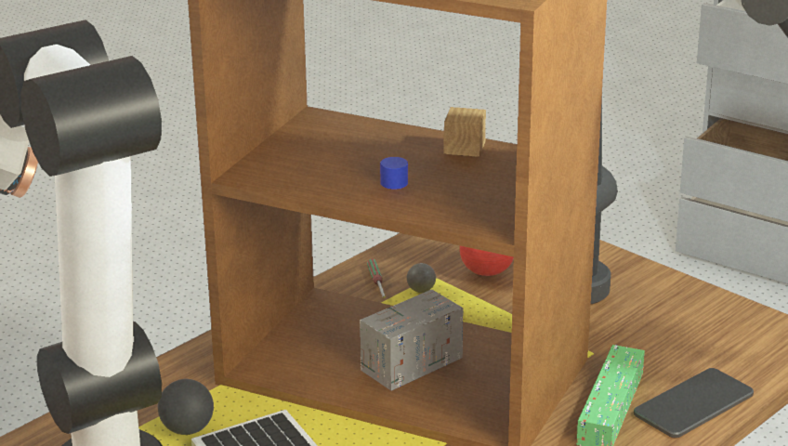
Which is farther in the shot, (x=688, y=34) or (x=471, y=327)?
(x=688, y=34)

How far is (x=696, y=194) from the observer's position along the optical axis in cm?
387.1

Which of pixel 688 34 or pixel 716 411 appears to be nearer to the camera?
pixel 716 411

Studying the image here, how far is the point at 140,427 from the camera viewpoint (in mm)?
2076

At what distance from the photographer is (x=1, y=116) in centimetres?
189.5

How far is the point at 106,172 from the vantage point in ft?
5.572

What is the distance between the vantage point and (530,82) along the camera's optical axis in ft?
5.809

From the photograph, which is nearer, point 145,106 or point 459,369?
point 145,106

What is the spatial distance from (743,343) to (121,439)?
34.13 inches

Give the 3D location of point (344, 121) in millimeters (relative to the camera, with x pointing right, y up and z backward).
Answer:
(-66, 135, -2180)

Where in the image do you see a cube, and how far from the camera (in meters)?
[465, 131], 2.066 meters

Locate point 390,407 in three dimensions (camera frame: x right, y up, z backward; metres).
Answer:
(-0.004, -0.235, -2.087)

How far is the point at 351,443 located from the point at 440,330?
20.2cm

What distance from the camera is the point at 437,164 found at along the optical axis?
2060 mm

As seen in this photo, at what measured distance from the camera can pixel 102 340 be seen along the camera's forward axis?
1829 mm

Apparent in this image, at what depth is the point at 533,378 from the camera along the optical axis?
1.992 metres

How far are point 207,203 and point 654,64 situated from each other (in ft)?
10.567

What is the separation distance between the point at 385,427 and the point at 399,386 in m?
0.075
